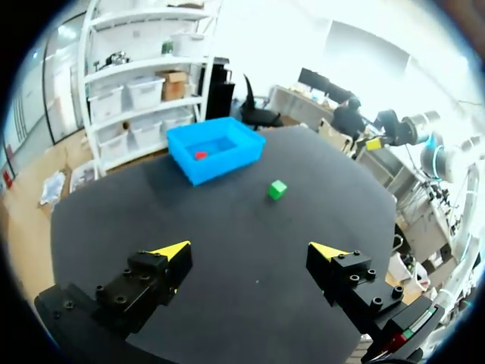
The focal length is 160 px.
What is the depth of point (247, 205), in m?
0.351
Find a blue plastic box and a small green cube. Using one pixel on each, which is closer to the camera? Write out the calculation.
Blue plastic box: pixel (236, 139), depth: about 50.9 cm
Small green cube: pixel (278, 187), depth: about 37.4 cm
Depths: 37.4 < 50.9
Closer to the camera: small green cube
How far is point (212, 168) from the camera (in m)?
0.360
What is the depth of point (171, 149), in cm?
38.3
